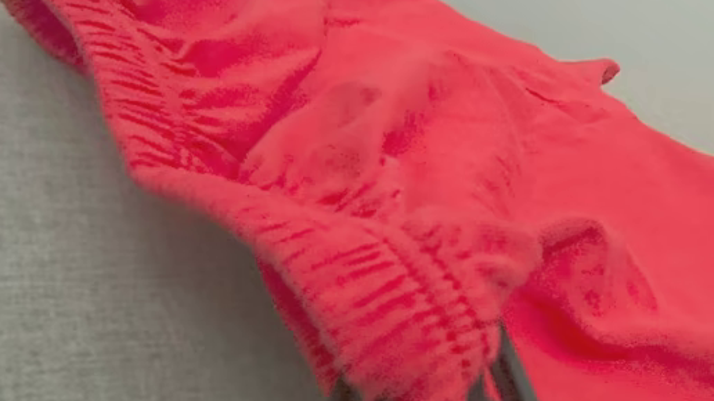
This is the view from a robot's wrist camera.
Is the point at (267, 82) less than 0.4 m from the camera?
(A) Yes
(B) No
A
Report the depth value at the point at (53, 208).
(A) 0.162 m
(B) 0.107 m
A
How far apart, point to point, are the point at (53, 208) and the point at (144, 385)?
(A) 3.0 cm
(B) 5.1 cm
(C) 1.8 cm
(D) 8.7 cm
B
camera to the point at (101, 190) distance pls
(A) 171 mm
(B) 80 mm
A
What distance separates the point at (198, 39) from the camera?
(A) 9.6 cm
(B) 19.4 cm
B
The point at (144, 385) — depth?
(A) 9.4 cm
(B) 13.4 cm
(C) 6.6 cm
B
